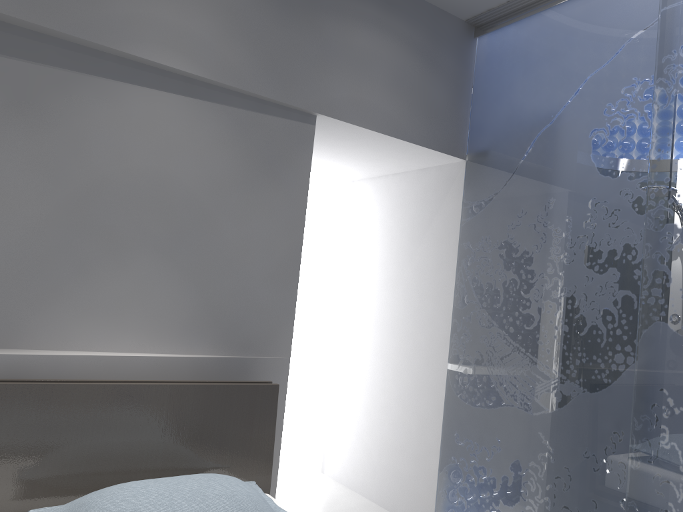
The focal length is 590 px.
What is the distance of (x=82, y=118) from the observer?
2.14 m

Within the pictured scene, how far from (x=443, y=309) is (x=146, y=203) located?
1690 millimetres

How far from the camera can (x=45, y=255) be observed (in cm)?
207

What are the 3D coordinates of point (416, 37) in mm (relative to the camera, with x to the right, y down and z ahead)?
(382, -1114, 3008)

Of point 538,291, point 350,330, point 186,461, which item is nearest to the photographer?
point 186,461

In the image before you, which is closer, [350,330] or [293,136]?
[293,136]

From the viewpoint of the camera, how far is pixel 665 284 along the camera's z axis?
86.9 inches

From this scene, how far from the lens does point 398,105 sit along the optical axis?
2.94 metres

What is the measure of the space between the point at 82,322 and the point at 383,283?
196 cm

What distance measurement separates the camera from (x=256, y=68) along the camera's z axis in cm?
248

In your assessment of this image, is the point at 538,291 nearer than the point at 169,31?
No

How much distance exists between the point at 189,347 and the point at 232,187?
68 centimetres

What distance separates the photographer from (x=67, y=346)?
211 centimetres

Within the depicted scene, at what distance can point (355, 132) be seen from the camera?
2.90 metres

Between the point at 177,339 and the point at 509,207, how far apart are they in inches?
66.1

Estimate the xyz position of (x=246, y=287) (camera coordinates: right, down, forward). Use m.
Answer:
(-0.40, 0.13, 2.50)

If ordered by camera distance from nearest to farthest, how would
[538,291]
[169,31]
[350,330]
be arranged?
1. [169,31]
2. [538,291]
3. [350,330]

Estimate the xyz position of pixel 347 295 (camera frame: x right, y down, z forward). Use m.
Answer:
(0.04, 0.26, 4.00)

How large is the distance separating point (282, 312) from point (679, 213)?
5.31ft

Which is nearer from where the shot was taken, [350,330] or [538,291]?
[538,291]

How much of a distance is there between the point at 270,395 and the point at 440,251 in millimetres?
1410

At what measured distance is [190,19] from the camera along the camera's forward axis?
7.58 feet

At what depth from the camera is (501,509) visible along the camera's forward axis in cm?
272
